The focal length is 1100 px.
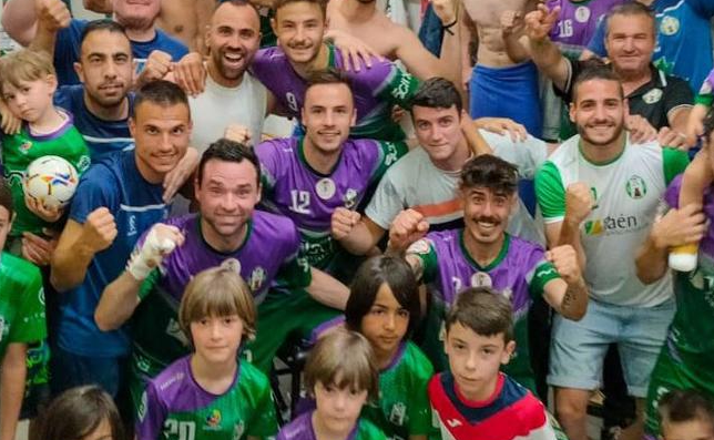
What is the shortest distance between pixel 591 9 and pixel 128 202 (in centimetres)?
238

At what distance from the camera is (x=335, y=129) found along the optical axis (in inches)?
132

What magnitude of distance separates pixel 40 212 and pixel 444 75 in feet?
5.76

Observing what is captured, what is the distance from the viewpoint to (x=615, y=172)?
349 cm

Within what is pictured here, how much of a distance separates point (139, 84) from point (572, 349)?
164 centimetres

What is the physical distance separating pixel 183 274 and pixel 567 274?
1.07 metres

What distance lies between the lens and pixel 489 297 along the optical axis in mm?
2660

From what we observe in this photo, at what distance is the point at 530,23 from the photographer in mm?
4153

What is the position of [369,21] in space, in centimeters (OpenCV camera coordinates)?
(5, -77, 425)

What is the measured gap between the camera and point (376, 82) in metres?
3.80

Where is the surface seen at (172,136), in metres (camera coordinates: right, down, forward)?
(-0.52, -0.23, 3.07)

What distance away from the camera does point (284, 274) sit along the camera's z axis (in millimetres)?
3316

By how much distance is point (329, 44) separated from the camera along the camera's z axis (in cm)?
386

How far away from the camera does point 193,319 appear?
8.63 ft

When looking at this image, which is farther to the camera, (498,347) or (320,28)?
(320,28)

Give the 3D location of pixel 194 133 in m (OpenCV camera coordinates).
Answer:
(-0.54, -0.29, 3.64)

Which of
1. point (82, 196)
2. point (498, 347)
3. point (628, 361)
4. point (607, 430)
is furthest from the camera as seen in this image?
point (607, 430)

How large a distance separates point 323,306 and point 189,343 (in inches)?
25.4

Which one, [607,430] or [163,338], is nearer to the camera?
[163,338]

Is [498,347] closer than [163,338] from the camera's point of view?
Yes

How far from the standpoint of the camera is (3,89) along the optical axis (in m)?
3.08

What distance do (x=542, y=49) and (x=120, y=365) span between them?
202 centimetres

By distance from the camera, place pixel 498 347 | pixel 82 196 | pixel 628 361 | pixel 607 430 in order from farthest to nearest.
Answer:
pixel 607 430 > pixel 628 361 > pixel 82 196 > pixel 498 347
